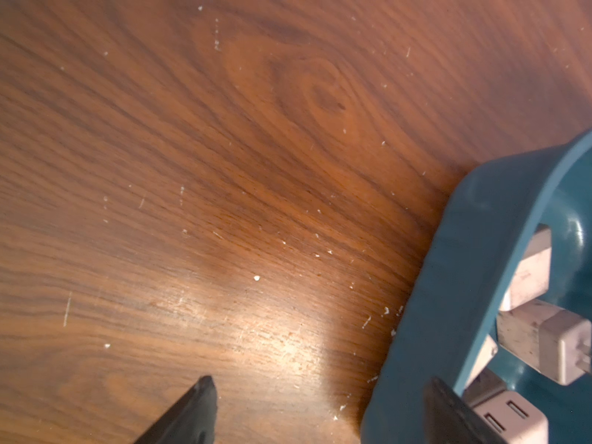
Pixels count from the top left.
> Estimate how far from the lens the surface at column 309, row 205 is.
I'd estimate 14 cm.
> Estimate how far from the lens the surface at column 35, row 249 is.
I'd estimate 12 cm.
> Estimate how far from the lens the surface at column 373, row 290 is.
I'd estimate 16 cm.
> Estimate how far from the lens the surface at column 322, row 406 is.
I'd estimate 17 cm.
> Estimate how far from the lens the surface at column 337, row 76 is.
I'd estimate 13 cm.
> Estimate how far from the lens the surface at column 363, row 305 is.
I'd estimate 16 cm.
